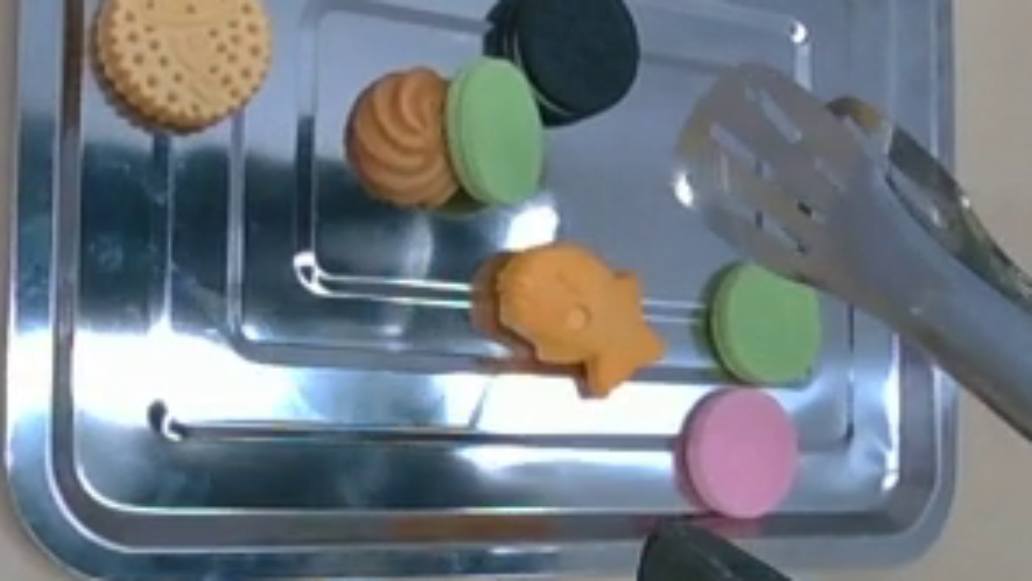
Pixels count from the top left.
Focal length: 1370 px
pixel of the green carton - no green carton in this image
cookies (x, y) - (575, 316)
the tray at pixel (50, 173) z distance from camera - 0.36 m
